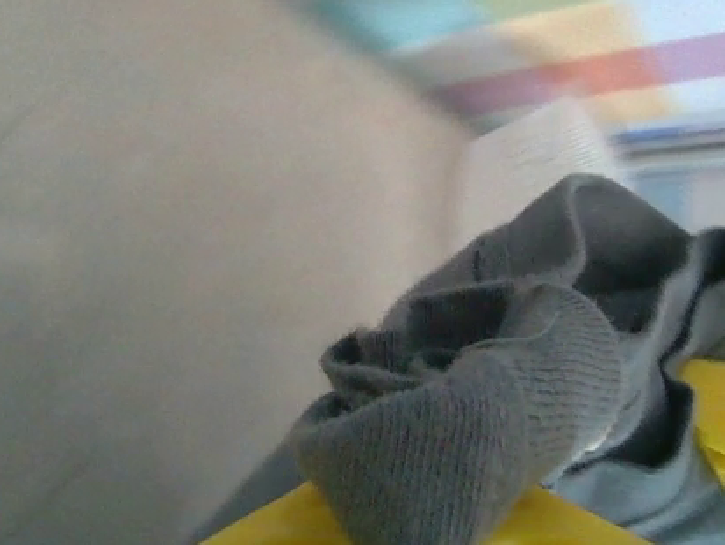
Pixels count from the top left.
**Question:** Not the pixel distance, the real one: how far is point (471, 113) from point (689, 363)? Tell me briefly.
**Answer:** Around 451 millimetres, point to point.

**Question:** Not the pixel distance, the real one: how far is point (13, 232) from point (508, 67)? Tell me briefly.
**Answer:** Around 383 millimetres, point to point.

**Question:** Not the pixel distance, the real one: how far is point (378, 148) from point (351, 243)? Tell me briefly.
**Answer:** Around 79 millimetres, point to point.

